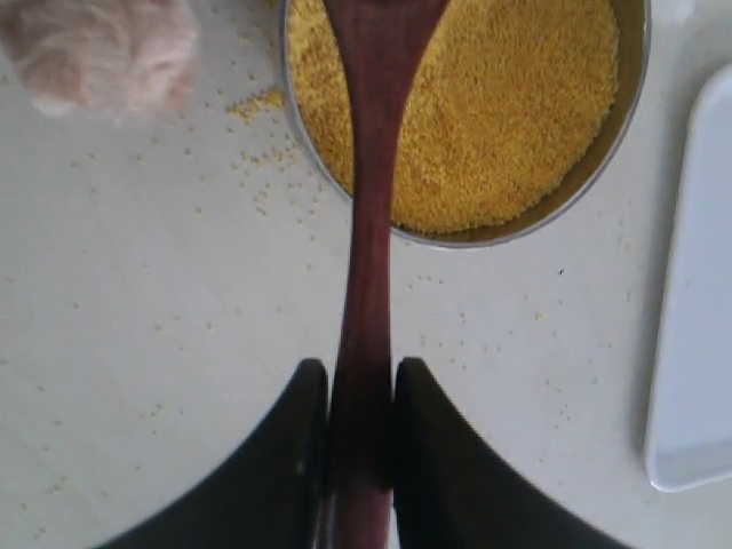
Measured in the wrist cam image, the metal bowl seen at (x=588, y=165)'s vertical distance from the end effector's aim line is 2.4cm up.
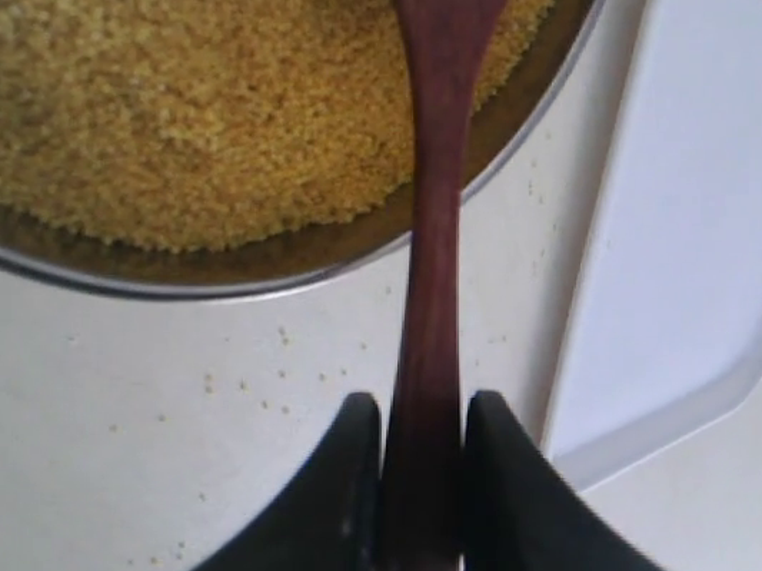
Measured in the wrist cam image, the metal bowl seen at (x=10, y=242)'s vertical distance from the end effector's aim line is 3.9cm up.
